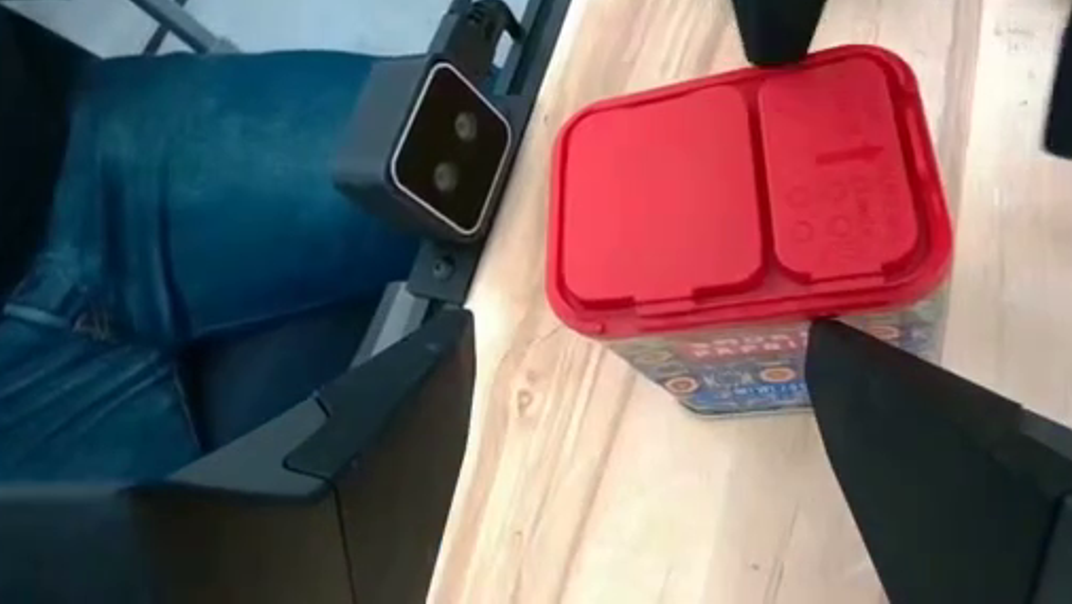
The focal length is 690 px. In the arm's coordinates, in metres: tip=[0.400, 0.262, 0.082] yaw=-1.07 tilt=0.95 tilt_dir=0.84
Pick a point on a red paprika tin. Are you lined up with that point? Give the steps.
Red paprika tin: at (751, 219)
Where the gripper would land if lowered straight down: (665, 360)
Offset right in the picture ≈ 0.019 m
Offset up in the picture ≈ 0.017 m
Picture right, in the arm's axes = (cos(yaw), sin(yaw)) = (cos(-1.07), sin(-1.07)) = (0.480, -0.877)
Picture up, in the arm's axes = (-sin(yaw), cos(yaw)) = (0.877, 0.480)
Move = offset right · picture right + offset up · picture up = 0.019 · (0.480, -0.877) + 0.017 · (0.877, 0.480) = (0.024, -0.009) m
Target = tip + move = (0.400, 0.262) + (0.024, -0.009) = (0.424, 0.253) m
Distance to move = √(0.024² + (-0.009)²) = 0.026 m
Lined up (within 0.02 m)? 0.026 ≥ 0.02, so no
